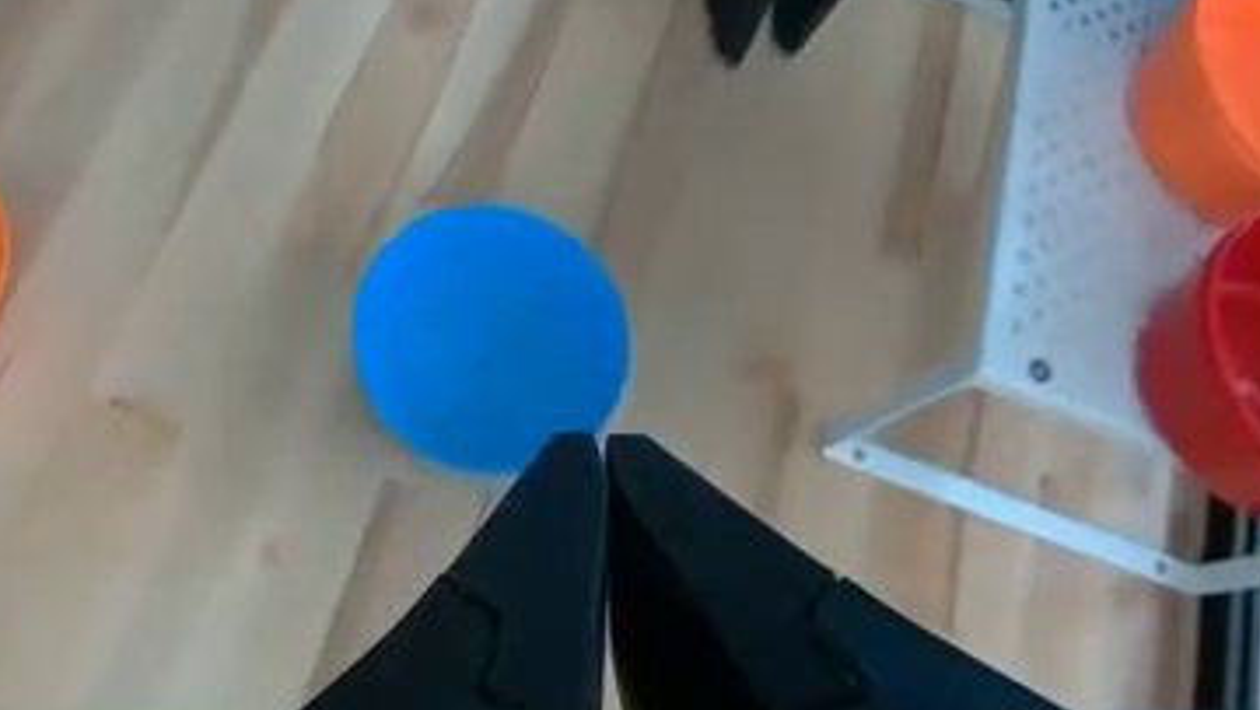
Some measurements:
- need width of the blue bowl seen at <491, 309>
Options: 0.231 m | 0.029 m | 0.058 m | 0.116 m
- 0.116 m
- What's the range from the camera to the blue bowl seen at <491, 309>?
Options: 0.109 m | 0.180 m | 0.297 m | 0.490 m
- 0.490 m
